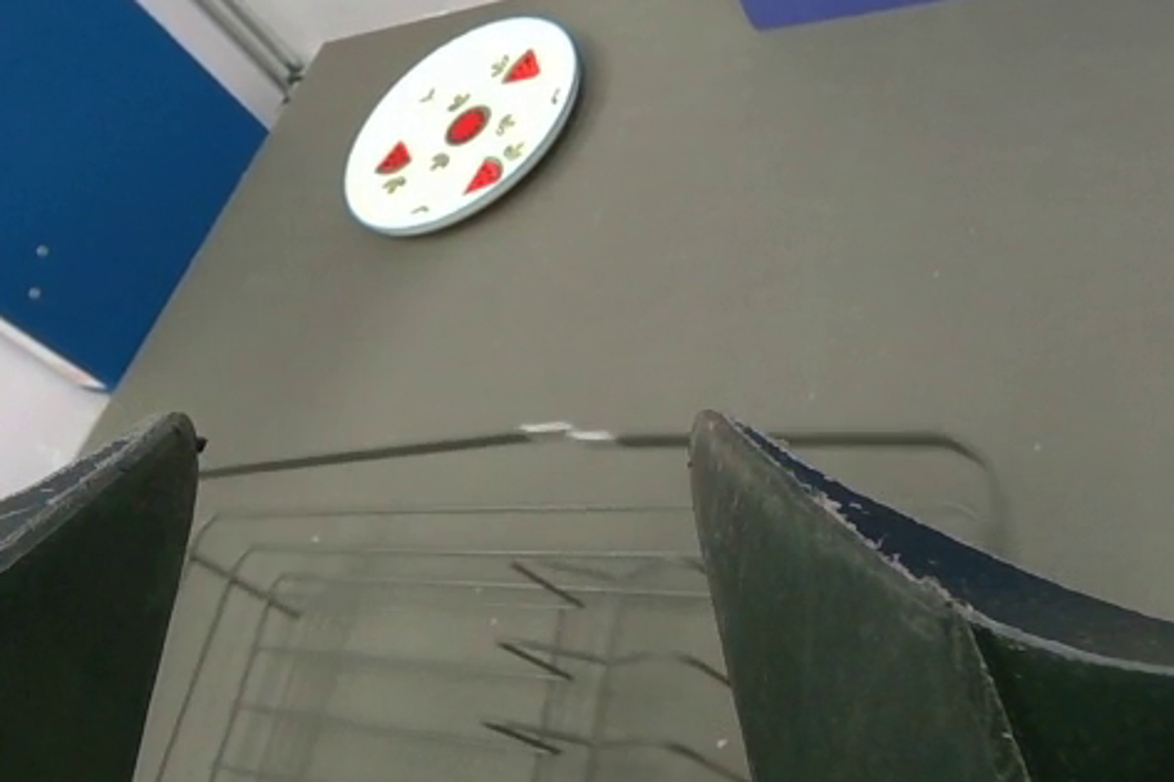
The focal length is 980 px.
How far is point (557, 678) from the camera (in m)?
0.441
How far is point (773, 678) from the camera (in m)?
0.111
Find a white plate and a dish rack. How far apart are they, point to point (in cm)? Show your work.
White plate: pixel (480, 107), depth ≈ 73.7 cm
Dish rack: pixel (443, 676), depth ≈ 47.6 cm
Difference across the image ≈ 33.1 cm
Depth difference = 73.7 − 47.6 = 26.1 cm
Straight-line distance = √(difference across the image² + depth difference²) = √(33.1² + 26.1²) = 42.2 cm
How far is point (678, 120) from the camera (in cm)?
61.0
